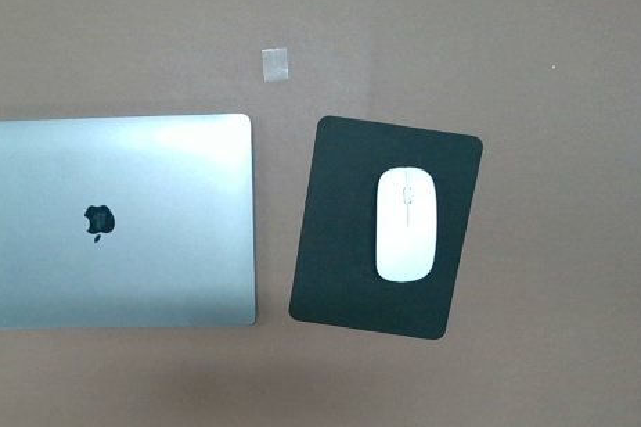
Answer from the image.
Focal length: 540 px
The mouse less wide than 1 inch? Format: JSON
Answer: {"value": false}
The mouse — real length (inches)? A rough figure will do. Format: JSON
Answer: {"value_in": 4}
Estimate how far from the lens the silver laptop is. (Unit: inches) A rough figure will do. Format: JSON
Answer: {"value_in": 21}
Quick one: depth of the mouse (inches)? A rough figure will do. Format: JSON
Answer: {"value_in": 20}
